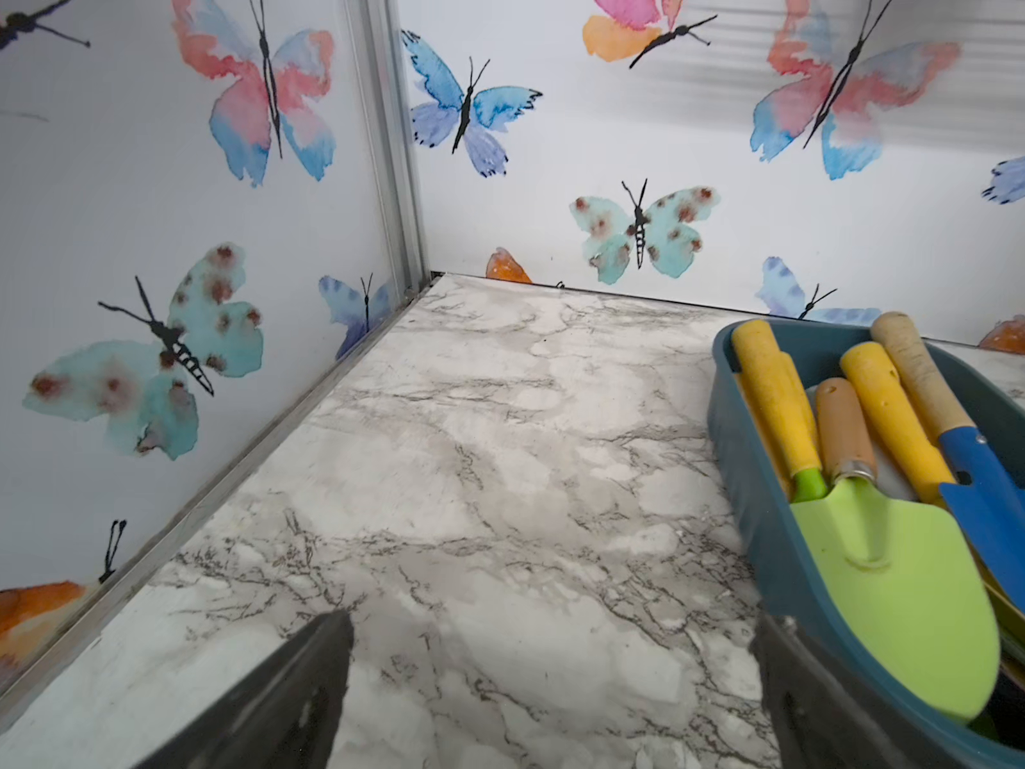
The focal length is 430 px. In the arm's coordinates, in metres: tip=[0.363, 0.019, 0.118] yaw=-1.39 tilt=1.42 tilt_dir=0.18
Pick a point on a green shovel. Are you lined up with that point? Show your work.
Green shovel: at (888, 578)
Spot straight below the gripper: below the image
Offset right in the image ~ 0.142 m
Offset up in the image ~ 0.055 m
Image right, in the arm's axes = (cos(yaw), sin(yaw)) = (cos(-1.39), sin(-1.39)) = (0.180, -0.984)
Image up, in the arm's axes = (-sin(yaw), cos(yaw)) = (0.984, 0.180)
Move = offset right * image right + offset up * image up = 0.142 * (0.180, -0.984) + 0.055 * (0.984, 0.180) = (0.080, -0.130) m
New position = tip + move = (0.363, 0.019) + (0.080, -0.130) = (0.443, -0.111) m
Length of the move = sqrt(0.080**2 + (-0.130)**2) = 0.153 m
Lined up (within 0.02 m)? 0.153 >= 0.02, so no
